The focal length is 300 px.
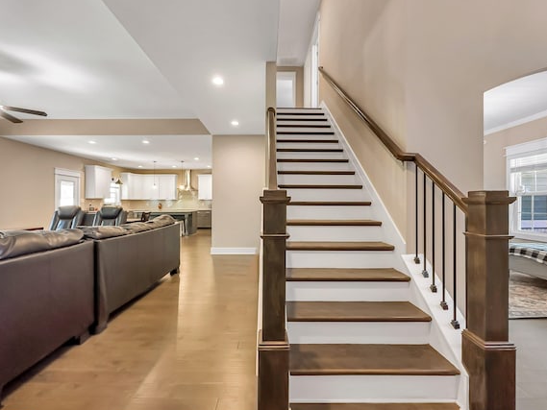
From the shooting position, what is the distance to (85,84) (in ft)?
14.4

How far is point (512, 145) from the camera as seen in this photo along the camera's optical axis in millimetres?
6040

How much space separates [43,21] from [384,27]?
123 inches

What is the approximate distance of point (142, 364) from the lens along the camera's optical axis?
2.03m

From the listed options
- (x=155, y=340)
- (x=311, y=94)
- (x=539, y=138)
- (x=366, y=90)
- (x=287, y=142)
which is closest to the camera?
(x=155, y=340)

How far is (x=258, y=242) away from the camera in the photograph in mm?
6299

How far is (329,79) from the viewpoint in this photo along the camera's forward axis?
4388 mm

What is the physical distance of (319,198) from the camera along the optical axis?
303 centimetres

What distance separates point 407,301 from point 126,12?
299 cm

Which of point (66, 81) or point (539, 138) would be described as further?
point (539, 138)

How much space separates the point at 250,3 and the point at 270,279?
2.08m

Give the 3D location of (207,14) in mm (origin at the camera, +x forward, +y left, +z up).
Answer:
(2384, 530, 1516)

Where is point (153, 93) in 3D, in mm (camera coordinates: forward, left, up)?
(4795, 1935, 1791)

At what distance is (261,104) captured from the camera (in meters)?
4.53

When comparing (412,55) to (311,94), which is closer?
(412,55)

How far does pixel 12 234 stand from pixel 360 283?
2285 mm

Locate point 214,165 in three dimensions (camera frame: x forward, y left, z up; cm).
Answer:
(642, 126, 84)

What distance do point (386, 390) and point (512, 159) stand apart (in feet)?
21.1

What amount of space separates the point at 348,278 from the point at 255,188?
4.49 meters

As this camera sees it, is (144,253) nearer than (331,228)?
No

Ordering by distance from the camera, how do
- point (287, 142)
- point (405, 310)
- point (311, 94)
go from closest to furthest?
point (405, 310)
point (287, 142)
point (311, 94)

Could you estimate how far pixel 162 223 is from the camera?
436 cm

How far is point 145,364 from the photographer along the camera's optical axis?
203 cm
